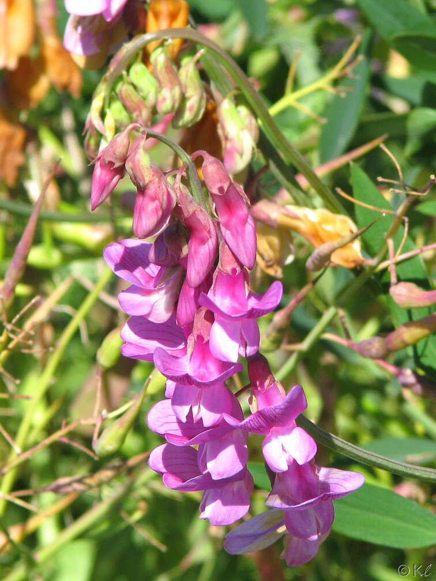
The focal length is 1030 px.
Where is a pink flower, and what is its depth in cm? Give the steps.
Location: (236, 309)
Edges: (223, 242), (236, 360)
Size in the image = sqrt((236 - 223)^2 + (360 - 242)^2) = 119 px
Real size: about 2.3 cm
Distance from the camera = focal length * real size / size in the image = 1030 * 2.3 / 119 = 19.9 cm
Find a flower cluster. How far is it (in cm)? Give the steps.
Location: (210, 350)
Edges: (133, 127), (290, 562)
Size in the image = sqrt((290 - 133)^2 + (562 - 127)^2) = 462 px
Real size: about 9.3 cm
Distance from the camera = focal length * real size / size in the image = 1030 * 9.3 / 462 = 20.7 cm
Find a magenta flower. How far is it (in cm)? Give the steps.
Location: (230, 210)
Edges: (205, 152), (252, 266)
Size in the image = sqrt((252 - 205)^2 + (266 - 152)^2) = 123 px
Real size: about 2.5 cm
Distance from the camera = focal length * real size / size in the image = 1030 * 2.5 / 123 = 20.9 cm
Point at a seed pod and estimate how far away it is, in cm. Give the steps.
Location: (119, 429)
Edges: (98, 455), (149, 380)
Size in the image = sqrt((149 - 98)^2 + (455 - 380)^2) = 91 px
Real size: about 2.2 cm
Distance from the camera = focal length * real size / size in the image = 1030 * 2.2 / 91 = 24.9 cm
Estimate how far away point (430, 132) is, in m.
0.320
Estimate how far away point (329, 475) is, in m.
0.212
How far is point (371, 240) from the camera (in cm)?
26.6
